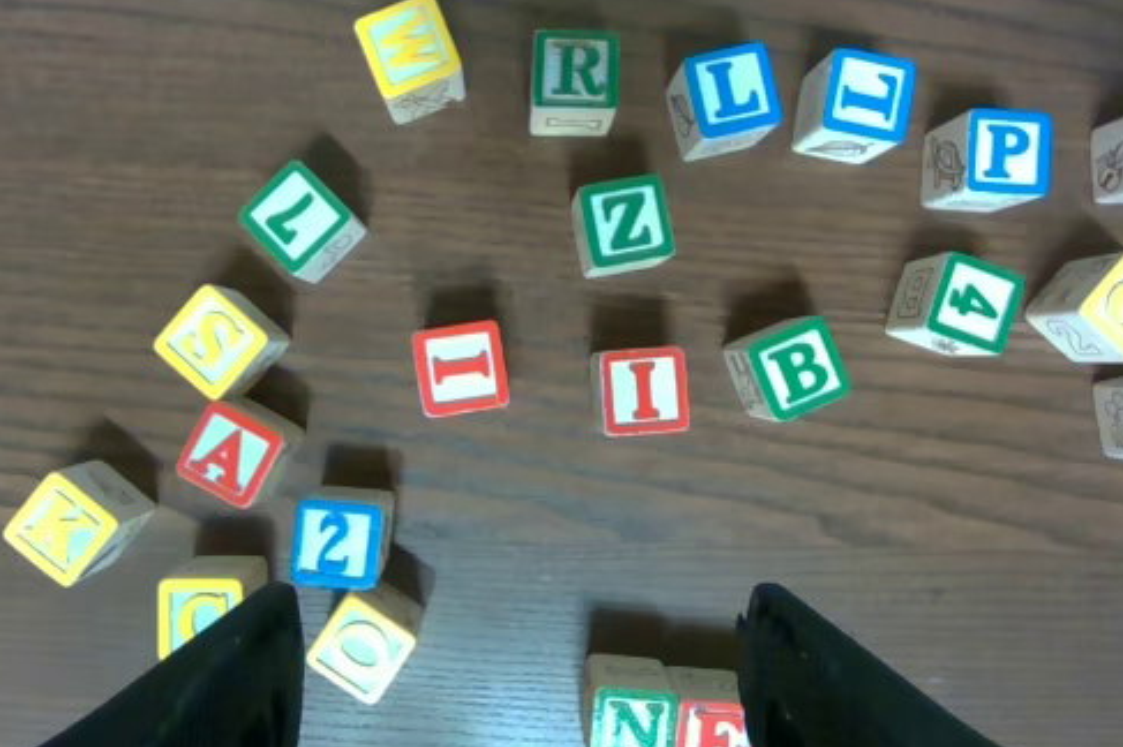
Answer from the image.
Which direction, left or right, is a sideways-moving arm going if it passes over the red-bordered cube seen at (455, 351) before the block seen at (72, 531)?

left

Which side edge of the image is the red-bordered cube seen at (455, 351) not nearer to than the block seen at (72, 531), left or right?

left

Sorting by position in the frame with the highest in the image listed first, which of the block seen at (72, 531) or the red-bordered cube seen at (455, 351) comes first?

the red-bordered cube

